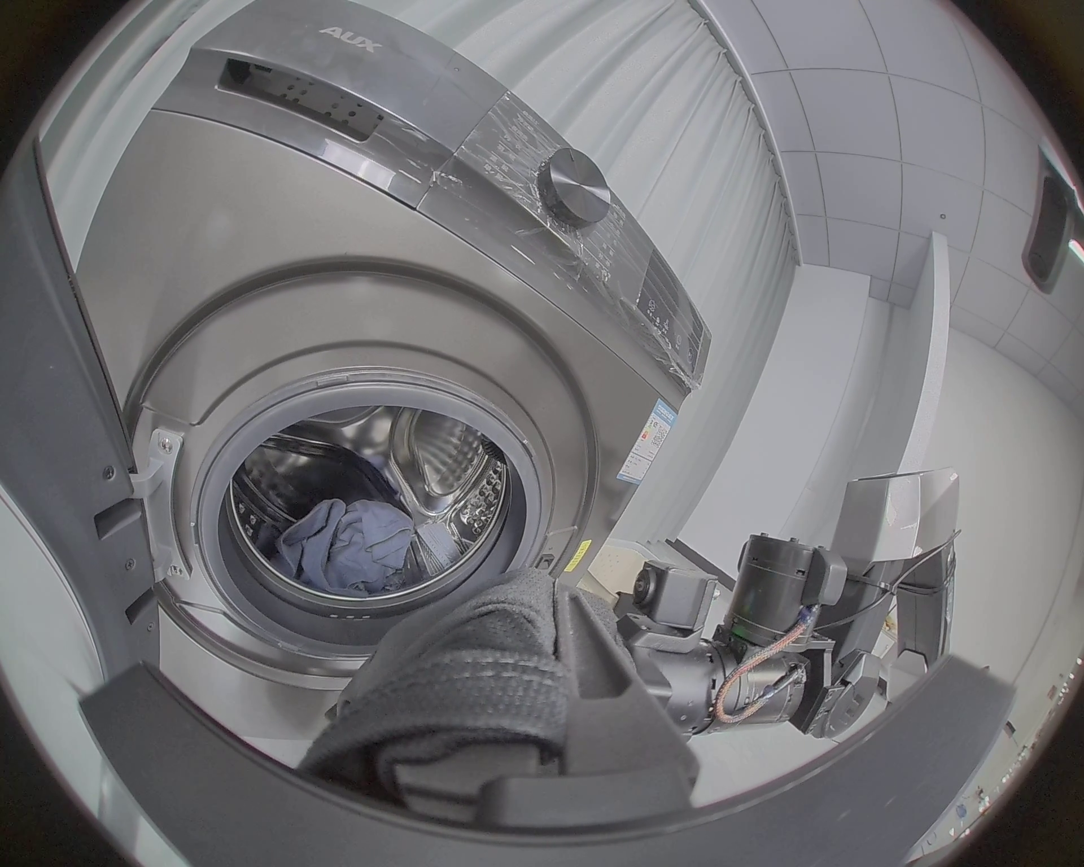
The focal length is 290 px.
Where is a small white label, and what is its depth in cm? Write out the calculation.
Pixel: (652, 434)
Opposite edges: (628, 482), (668, 406)
Apparent size = √((668 - 628)² + (482 - 406)²) = 86 px
Physical size ≈ 11.3 cm
Depth = focal length · physical size / apparent size = 290 · 11.3 / 86 = 38.1 cm
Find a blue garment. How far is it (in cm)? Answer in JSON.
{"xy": [340, 549], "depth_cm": 36.7}
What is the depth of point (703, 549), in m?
2.129
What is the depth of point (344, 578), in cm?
33.4
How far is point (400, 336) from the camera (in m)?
0.176
